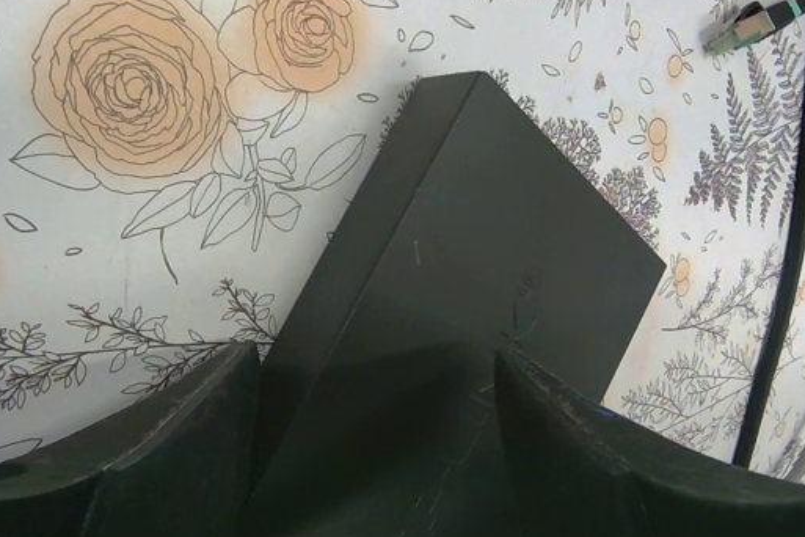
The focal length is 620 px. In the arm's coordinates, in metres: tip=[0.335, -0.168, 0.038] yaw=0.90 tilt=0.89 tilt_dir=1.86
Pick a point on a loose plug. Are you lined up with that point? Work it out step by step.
Loose plug: pixel (747, 24)
Where the gripper would land if it went straight down: (376, 361)
Error right in the image ≈ 0.167 m
Error up in the image ≈ 0.099 m
Image right, in the arm's axes = (cos(yaw), sin(yaw)) = (cos(0.90), sin(0.90)) = (0.622, 0.783)
Image up, in the arm's axes = (-sin(yaw), cos(yaw)) = (-0.783, 0.622)
Move = error right · image right + error up · image up = 0.167 · (0.622, 0.783) + 0.099 · (-0.783, 0.622) = (0.026, 0.192) m
Goal = tip + move = (0.335, -0.168) + (0.026, 0.192) = (0.361, 0.024) m
Length of the move = √(0.026² + 0.192²) = 0.194 m
Lined up (within 0.02 m)? 0.194 ≥ 0.02, so no
